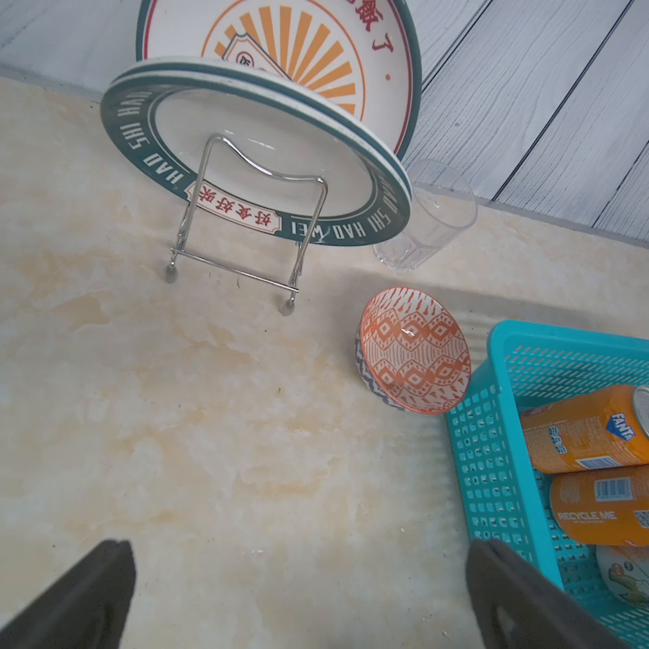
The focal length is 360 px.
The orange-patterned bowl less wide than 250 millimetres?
yep

